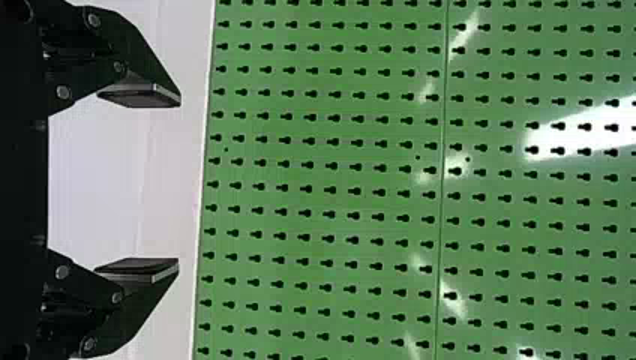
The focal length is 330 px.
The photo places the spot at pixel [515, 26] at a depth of 66.0 centimetres.
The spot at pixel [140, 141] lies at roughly 52.8 centimetres from the camera.
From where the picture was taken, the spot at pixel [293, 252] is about 66.7 centimetres away.
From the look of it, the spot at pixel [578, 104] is 63.9 centimetres from the camera.
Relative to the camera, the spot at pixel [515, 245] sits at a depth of 63.3 centimetres.
